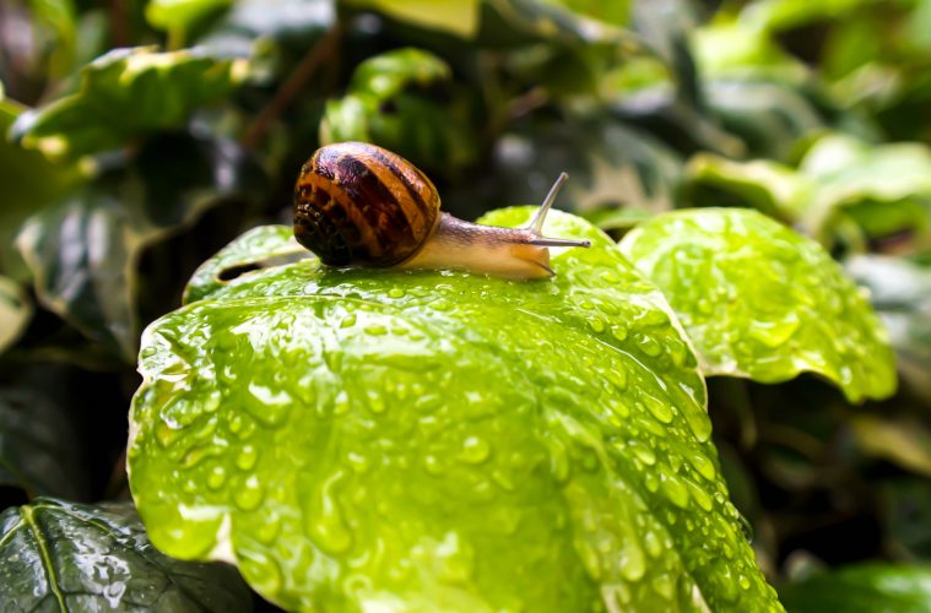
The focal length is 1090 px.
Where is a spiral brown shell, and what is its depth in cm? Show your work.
Pixel: (363, 206)
Endpoints: (295, 195), (438, 218)
Apparent size = √((438 - 295)² + (218 - 195)²) = 145 px
Real size ≈ 2.2 cm
Depth = focal length × real size / apparent size = 1090 × 2.2 / 145 = 16.5 cm
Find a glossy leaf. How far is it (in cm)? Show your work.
Pixel: (438, 439)
Endpoints: (134, 400), (718, 473)
Apparent size = √((718 - 134)² + (473 - 400)²) = 589 px
Real size ≈ 7.1 cm
Depth = focal length × real size / apparent size = 1090 × 7.1 / 589 = 13.1 cm
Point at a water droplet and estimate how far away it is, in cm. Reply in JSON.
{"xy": [329, 519], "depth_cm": 12.2}
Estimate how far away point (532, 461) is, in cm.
12.7
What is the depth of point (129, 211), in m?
0.23
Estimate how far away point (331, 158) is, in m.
0.16
